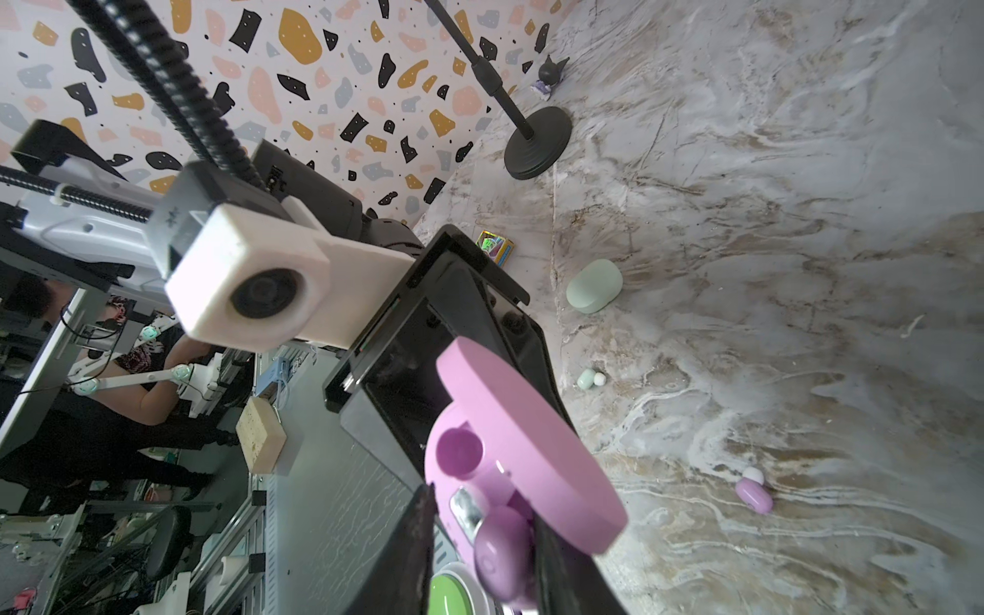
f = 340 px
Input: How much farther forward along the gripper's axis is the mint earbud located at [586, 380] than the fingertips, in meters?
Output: About 0.211m.
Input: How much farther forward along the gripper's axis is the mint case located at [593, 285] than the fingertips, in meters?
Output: About 0.270m.
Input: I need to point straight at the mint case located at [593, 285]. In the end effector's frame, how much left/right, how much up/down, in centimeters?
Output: Shift 11.9cm to the right and 5.9cm down.
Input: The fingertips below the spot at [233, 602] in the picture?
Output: No.
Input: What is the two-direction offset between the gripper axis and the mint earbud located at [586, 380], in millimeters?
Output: It's 104mm to the right and 129mm down.
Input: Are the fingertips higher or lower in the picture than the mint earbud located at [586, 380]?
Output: In the picture, the fingertips appear lower than the mint earbud located at [586, 380].
